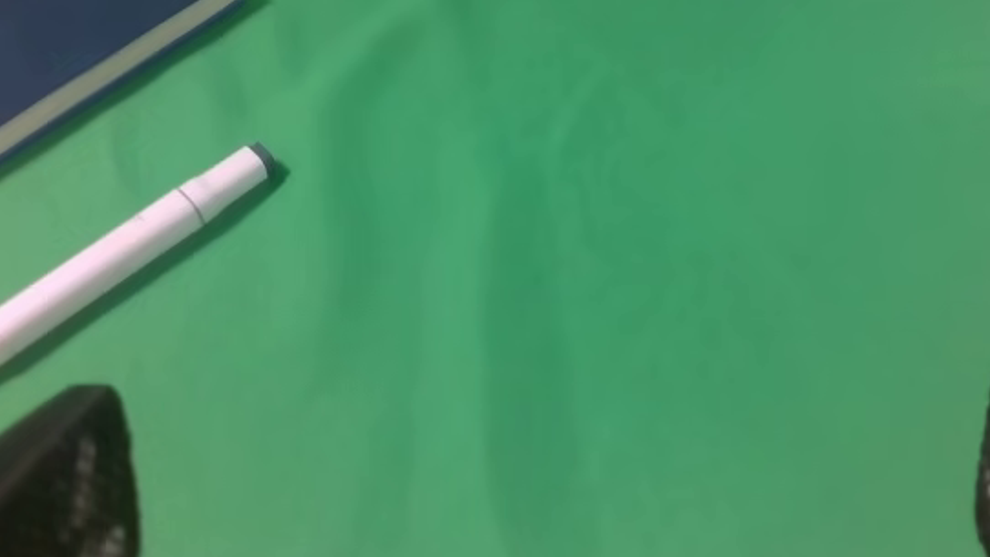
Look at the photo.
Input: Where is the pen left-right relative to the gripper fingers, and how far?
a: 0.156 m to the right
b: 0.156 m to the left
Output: b
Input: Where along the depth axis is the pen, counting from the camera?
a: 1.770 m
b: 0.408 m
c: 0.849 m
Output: b
